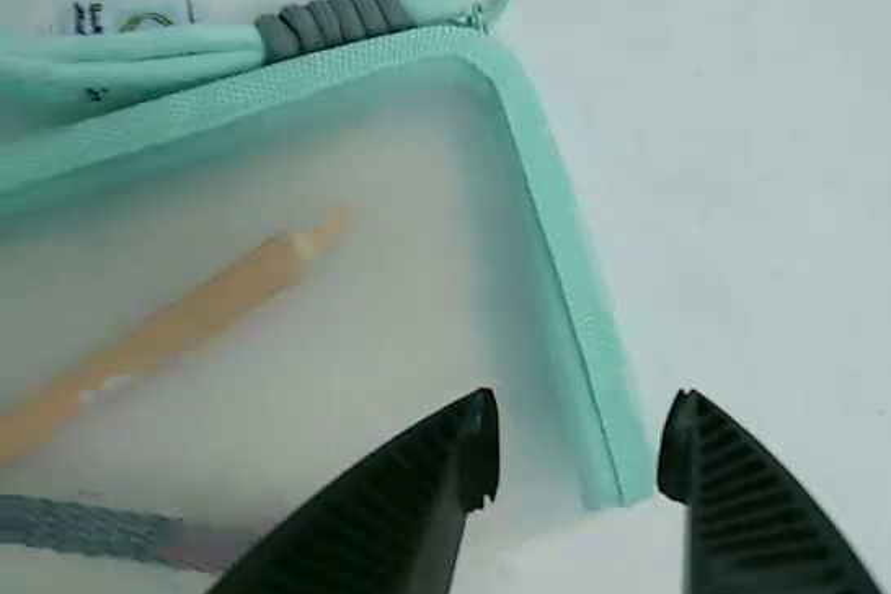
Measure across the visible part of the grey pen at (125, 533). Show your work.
Actual size ≈ 1.2 cm
Endpoints: (122, 558), (129, 511)
Apparent size = √((129 − 122)² + (558 − 511)²) = 48 px
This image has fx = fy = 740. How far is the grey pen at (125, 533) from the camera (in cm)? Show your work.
Depth = focal length × actual size / apparent size = 740 × 1.2 / 48 = 18.5 cm
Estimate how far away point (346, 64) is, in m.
0.18
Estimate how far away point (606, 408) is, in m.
0.20
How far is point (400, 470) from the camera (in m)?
0.11
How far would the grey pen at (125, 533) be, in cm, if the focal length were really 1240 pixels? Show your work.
Depth = focal length × actual size / apparent size = 1240 × 1.2 / 48 = 31.0 cm
